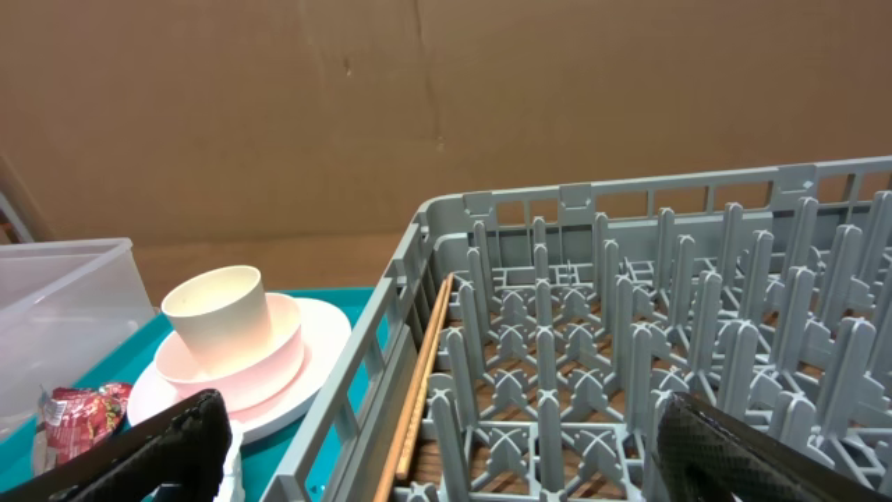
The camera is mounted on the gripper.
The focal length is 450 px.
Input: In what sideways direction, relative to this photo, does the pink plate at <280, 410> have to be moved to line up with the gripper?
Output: right
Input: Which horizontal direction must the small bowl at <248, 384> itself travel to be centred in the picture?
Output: right
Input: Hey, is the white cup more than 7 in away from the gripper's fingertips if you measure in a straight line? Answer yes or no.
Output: yes
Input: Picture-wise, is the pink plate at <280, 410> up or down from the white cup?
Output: down
